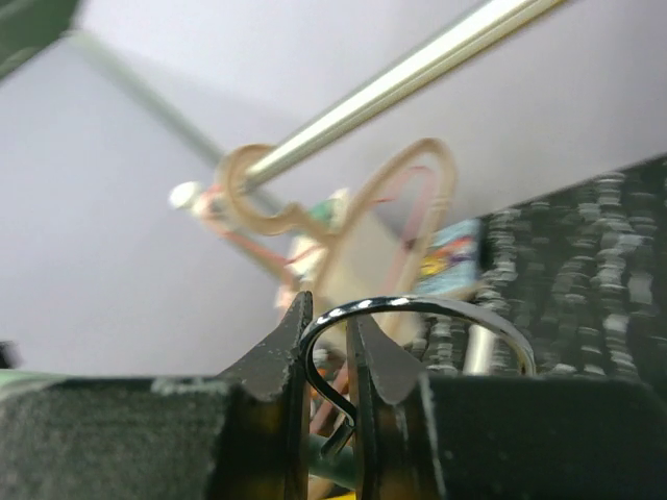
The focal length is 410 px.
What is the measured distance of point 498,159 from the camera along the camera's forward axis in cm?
84.9

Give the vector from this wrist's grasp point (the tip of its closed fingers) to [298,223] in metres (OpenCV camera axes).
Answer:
(-0.032, -0.046, 0.206)

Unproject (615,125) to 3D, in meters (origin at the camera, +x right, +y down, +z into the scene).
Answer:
(0.496, -0.230, 0.720)

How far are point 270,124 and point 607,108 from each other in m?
0.686

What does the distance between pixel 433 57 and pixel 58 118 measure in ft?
3.231

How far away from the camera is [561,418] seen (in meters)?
0.032

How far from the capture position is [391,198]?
40.69 inches

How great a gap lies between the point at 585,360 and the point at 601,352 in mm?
26

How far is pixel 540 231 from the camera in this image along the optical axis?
827 mm

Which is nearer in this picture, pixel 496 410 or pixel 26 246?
pixel 496 410

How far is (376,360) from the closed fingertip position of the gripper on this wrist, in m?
0.062

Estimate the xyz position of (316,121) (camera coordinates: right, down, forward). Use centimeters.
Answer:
(-1.4, -8.6, 26.3)

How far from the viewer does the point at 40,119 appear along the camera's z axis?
869 mm

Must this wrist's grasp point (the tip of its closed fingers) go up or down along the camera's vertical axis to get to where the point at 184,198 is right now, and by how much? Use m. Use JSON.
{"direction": "up", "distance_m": 0.073}

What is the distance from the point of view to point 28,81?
872mm

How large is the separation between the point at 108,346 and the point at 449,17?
908 millimetres

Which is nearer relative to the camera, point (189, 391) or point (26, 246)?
point (189, 391)

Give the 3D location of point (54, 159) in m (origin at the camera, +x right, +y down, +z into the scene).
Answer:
(-0.610, -0.204, 0.871)

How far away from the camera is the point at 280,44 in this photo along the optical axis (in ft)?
2.621

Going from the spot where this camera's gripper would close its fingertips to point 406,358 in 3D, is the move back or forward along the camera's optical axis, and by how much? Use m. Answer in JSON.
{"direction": "back", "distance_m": 0.059}

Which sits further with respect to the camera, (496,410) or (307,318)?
(307,318)

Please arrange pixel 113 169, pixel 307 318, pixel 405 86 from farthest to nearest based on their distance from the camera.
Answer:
pixel 113 169, pixel 405 86, pixel 307 318

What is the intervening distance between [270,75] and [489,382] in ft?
3.050

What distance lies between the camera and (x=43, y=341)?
0.786m

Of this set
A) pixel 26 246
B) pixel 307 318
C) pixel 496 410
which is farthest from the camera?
pixel 26 246

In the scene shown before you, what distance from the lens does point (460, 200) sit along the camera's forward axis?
0.970 meters

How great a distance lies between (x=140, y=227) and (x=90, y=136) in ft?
0.762
